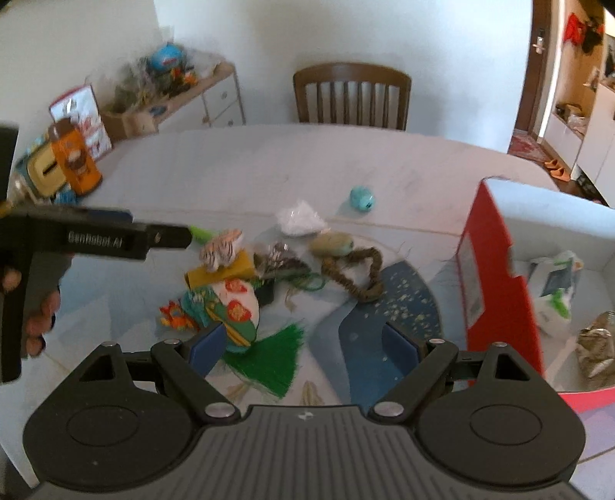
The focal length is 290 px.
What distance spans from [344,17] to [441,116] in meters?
0.591

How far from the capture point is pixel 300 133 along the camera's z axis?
21.62 inches

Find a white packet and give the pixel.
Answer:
(555, 284)

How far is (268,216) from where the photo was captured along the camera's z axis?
0.386m

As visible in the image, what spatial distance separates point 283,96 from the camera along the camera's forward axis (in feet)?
3.764

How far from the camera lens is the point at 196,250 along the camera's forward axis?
0.355 m

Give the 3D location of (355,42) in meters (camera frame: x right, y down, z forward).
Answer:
(0.201, -0.854, 0.899)

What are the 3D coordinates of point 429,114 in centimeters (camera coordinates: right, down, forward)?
(54.4, -62.1, 106.5)

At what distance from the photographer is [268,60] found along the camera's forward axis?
40.29 inches

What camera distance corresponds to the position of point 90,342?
0.269m

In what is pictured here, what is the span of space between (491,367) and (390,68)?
111.0cm

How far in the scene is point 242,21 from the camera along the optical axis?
0.885 meters

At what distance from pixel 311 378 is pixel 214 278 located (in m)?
0.133

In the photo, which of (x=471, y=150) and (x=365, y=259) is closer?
(x=365, y=259)

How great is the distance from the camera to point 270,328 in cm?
27.5

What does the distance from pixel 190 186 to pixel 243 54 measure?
0.940m

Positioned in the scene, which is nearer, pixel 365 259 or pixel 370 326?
pixel 370 326

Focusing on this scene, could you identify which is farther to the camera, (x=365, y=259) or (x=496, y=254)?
(x=365, y=259)
